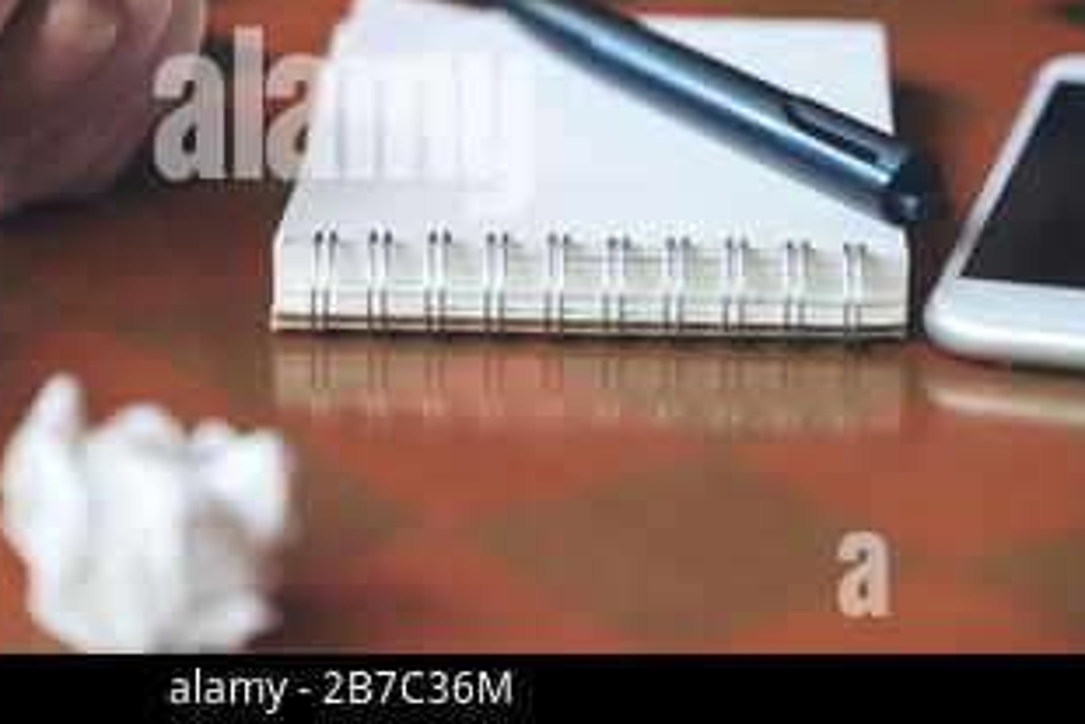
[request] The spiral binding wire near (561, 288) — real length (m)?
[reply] 0.091 m
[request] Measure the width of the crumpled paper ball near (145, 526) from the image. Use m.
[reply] 0.040 m
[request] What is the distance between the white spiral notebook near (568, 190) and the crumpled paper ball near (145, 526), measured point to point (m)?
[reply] 0.159 m
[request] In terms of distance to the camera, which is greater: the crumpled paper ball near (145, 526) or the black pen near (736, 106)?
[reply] the black pen
